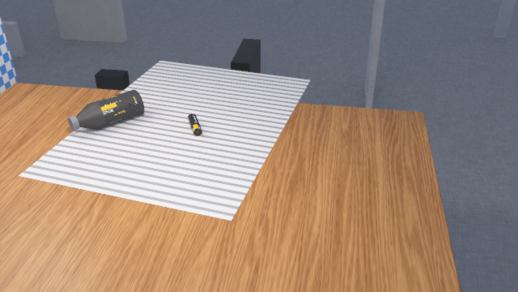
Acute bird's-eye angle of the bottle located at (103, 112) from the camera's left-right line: 39°
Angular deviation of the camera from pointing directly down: 58°
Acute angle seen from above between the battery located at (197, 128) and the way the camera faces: 17°
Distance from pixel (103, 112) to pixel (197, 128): 21.1 cm
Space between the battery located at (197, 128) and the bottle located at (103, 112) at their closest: 10.3 cm
